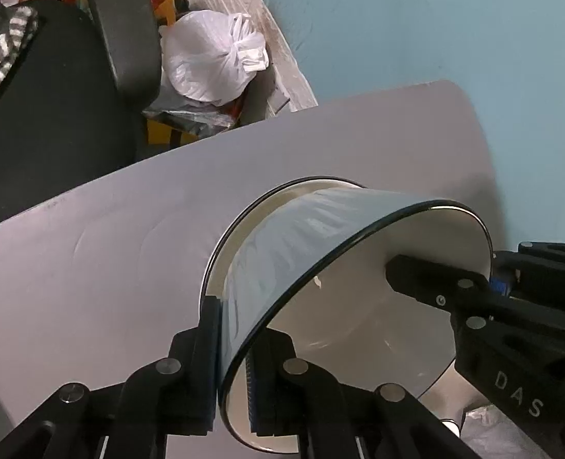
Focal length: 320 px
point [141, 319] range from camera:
16 cm
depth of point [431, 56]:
27 cm
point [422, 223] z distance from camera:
13 cm
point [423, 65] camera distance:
29 cm
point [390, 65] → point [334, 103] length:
19 cm
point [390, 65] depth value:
33 cm
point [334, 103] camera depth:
21 cm
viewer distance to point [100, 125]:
35 cm
